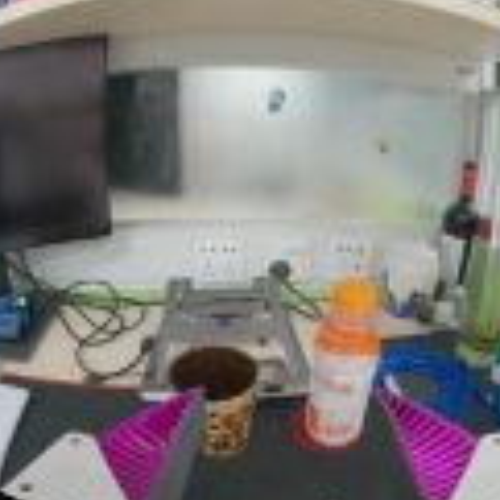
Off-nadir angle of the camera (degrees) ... 67
